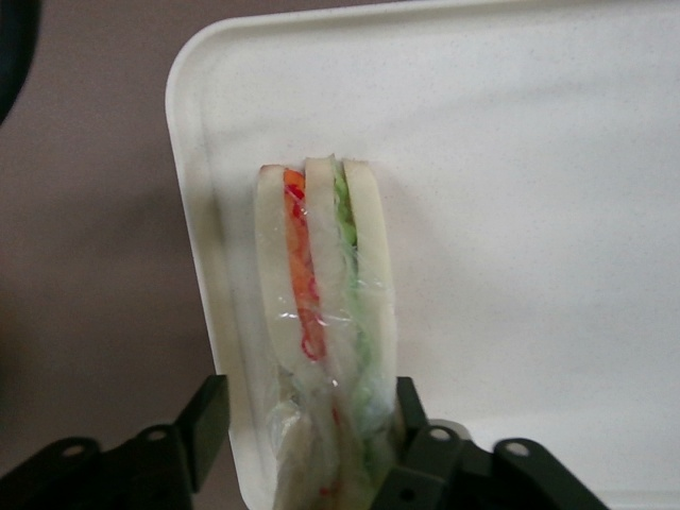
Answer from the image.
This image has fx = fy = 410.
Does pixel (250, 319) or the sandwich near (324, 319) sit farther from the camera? pixel (250, 319)
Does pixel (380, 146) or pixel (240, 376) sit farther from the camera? pixel (240, 376)
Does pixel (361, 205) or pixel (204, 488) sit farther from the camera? pixel (204, 488)
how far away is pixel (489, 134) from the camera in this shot approximately 17.5 centimeters
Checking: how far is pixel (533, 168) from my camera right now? approximately 17.8 centimeters
